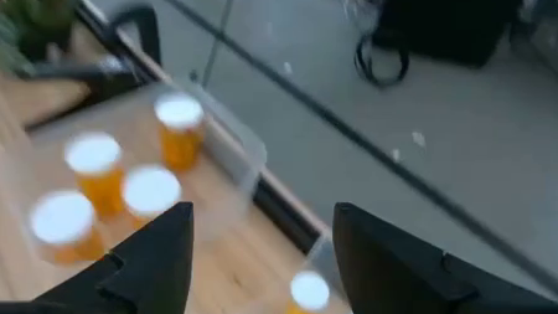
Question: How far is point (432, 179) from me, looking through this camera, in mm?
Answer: Estimated at 1646mm.

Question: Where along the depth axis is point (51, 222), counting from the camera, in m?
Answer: Somewhere near 0.281m.

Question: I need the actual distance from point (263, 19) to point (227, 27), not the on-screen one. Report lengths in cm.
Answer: Straight line: 24.9cm.

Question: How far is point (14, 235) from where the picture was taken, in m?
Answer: Close to 0.340m.

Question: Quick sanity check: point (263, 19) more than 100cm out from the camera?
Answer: Yes

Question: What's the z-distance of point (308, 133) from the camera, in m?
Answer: Depth: 1.732m.

